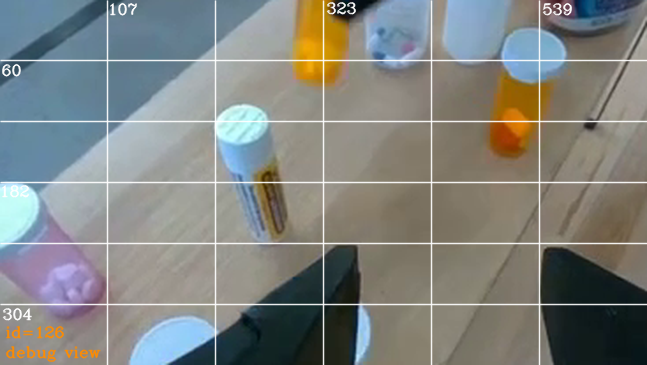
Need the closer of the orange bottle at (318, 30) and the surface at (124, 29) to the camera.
The orange bottle at (318, 30)
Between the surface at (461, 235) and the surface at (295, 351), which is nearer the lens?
The surface at (295, 351)
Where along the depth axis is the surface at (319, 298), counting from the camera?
Approx. 81mm
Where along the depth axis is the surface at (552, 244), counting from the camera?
Approx. 405mm
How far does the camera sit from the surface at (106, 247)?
Approx. 260mm
